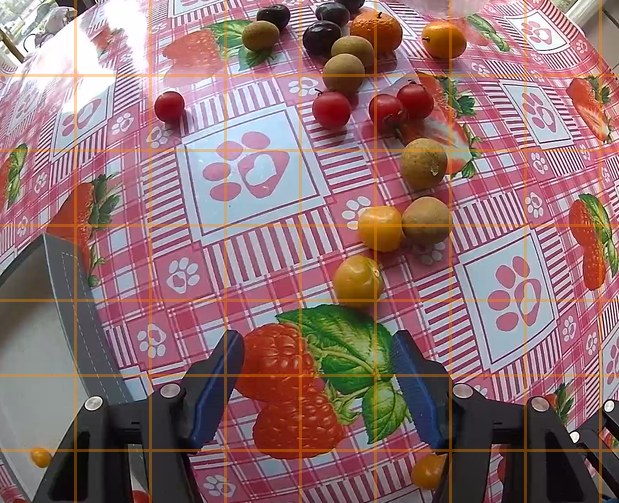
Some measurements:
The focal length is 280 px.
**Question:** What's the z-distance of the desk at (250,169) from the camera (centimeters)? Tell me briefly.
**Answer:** Roughly 14.8 cm from the viewpoint.

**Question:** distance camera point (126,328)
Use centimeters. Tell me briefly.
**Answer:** Approximately 13.1 cm.

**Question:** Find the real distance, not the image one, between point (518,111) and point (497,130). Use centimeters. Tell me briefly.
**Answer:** Around 4.6 cm.

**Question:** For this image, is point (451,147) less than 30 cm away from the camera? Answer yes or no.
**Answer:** yes

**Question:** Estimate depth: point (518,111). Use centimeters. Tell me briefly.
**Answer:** About 16.3 cm from the camera.

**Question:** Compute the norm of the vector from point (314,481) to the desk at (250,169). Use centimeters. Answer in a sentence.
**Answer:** It comes to 17.8 cm.

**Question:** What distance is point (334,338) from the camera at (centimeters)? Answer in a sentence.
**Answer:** That's 13.2 cm.

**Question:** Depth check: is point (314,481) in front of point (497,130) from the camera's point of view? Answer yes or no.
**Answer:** yes

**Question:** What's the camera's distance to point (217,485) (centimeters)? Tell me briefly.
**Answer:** 11.4 cm from the camera.

